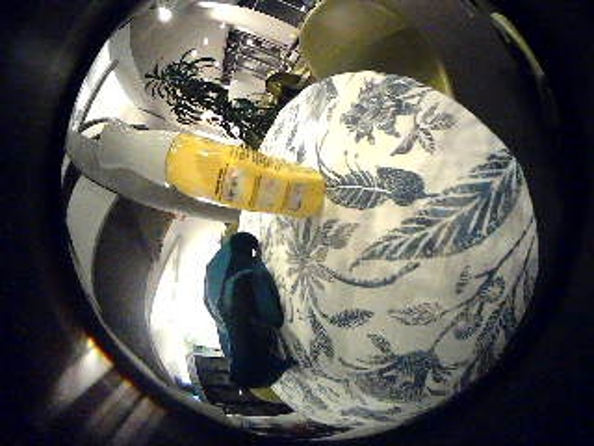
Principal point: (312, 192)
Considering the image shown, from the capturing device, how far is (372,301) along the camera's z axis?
74 mm

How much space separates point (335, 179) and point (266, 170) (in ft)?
0.215

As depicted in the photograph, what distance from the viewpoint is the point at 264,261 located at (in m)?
0.258

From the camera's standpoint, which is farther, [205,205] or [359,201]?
[205,205]

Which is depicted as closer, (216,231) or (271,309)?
(271,309)

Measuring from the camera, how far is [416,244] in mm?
65

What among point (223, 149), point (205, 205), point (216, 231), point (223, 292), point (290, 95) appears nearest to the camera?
point (223, 149)

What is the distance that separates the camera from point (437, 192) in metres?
0.062

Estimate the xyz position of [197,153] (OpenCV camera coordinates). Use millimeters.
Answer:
(-83, -23, 77)

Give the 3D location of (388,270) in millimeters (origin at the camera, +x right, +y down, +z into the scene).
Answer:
(45, 53, 73)

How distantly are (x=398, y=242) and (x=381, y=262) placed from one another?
0.018 meters

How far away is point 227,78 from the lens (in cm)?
338.1

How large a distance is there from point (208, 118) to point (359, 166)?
2214 mm

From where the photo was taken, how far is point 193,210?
1256mm

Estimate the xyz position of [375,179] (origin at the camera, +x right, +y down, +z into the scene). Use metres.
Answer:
(0.043, -0.005, 0.097)

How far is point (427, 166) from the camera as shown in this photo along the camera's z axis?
0.225 feet

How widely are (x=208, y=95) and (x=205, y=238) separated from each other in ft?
16.346

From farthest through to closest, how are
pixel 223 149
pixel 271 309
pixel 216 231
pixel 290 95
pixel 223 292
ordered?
pixel 216 231
pixel 290 95
pixel 271 309
pixel 223 292
pixel 223 149

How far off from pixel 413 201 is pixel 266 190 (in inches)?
3.77

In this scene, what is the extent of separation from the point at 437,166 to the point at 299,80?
87.59 inches

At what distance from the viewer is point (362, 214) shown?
10.0 centimetres

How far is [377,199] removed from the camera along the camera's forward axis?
0.093 metres

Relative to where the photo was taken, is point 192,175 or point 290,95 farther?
point 290,95
